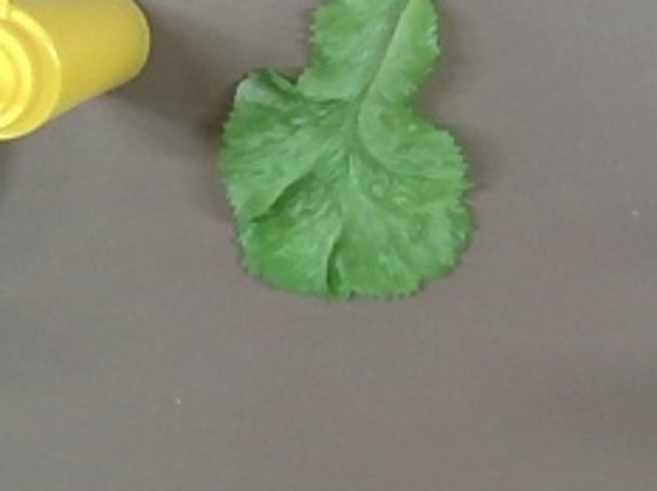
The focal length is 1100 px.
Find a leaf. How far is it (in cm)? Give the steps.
Position in the image: (348, 184)
Endpoints: (224, 137), (433, 123)
Size in the image = sqrt((433 - 224)**2 + (137 - 123)**2) = 209 px
True size ~ 9.6 cm
Distance = focal length * true size / size in the image = 1100 * 9.6 / 209 = 50.5 cm
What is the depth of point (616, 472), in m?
0.56
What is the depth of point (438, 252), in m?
0.52
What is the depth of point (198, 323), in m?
0.54
